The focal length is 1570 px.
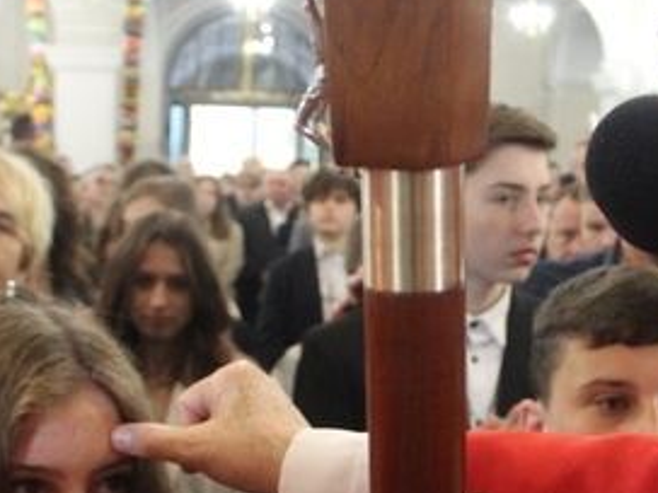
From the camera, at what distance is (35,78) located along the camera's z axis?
1599 cm

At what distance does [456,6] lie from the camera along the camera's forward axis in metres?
0.86

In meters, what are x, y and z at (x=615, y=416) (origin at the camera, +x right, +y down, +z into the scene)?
(0.47, 0.28, 2.52)

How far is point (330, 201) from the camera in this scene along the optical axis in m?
6.94

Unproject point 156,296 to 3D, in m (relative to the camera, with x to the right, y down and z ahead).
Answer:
(-0.39, 0.11, 3.62)

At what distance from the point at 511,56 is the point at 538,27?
255cm

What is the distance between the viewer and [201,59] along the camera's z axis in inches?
846

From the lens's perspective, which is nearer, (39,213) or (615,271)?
(615,271)

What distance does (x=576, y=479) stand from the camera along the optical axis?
4.99 feet

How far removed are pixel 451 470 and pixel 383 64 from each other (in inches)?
10.1

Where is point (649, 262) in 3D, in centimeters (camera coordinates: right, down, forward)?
(80, 4, 388)

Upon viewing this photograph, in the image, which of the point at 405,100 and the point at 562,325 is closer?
the point at 405,100

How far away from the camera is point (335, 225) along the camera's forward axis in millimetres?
6936

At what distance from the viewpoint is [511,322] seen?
3671 millimetres

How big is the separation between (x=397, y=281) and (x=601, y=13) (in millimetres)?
15663

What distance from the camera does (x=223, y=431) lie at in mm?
1711

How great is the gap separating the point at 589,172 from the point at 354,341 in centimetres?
205

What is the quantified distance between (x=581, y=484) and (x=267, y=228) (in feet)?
27.8

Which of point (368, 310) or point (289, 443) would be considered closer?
point (368, 310)

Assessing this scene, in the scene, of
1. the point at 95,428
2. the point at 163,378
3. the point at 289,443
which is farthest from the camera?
the point at 163,378

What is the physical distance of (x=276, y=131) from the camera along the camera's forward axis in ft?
69.4

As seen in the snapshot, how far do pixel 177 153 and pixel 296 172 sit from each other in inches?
342

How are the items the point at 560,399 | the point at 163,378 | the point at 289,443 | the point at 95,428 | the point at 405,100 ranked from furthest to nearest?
the point at 163,378 > the point at 560,399 > the point at 95,428 > the point at 289,443 > the point at 405,100
